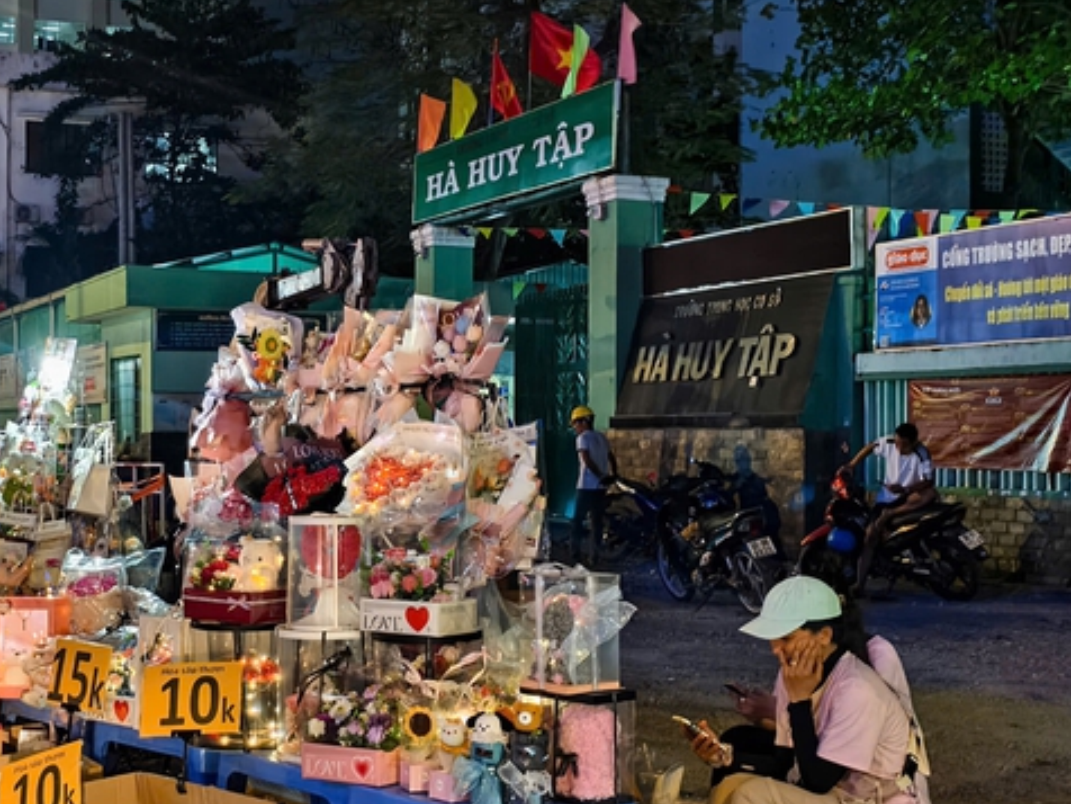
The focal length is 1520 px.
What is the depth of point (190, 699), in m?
5.36
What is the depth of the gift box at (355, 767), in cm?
490.2
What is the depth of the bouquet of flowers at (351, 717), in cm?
500.0
